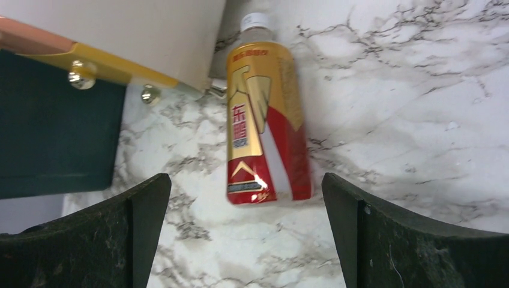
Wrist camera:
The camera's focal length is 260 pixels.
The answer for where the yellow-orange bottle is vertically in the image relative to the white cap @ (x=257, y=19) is down.
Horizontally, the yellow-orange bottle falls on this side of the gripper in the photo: right
